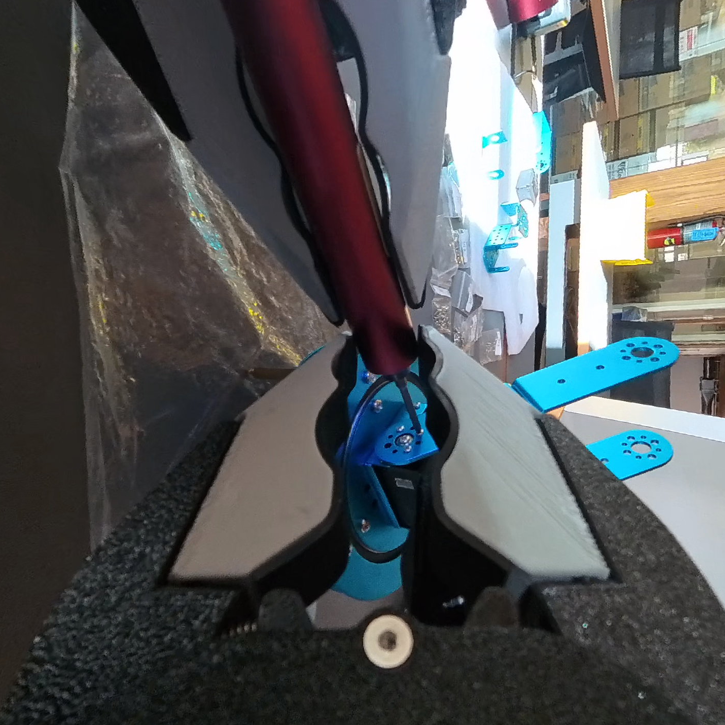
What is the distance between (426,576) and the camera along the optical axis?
17.0 cm

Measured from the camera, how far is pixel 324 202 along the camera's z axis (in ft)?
0.358

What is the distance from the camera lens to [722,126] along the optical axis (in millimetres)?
3422

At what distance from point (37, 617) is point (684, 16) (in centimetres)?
542.3

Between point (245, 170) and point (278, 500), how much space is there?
0.287 ft

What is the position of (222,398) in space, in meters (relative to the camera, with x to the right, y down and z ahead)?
(-0.067, 0.018, 0.207)

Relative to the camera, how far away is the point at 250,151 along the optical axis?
0.371ft

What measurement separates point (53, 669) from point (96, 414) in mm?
127

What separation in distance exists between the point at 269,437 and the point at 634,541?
70 mm

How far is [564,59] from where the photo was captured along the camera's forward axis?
1598mm

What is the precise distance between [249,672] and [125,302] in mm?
159

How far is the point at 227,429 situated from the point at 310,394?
20 millimetres

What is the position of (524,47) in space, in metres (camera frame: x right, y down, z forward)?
(0.244, -0.471, 0.623)

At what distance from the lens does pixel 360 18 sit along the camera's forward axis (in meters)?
0.098

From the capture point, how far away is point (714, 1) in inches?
136.08

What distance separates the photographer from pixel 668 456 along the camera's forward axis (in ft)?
0.580

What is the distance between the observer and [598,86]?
1704 millimetres

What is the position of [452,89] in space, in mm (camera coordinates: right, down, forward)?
(90, -270, 417)
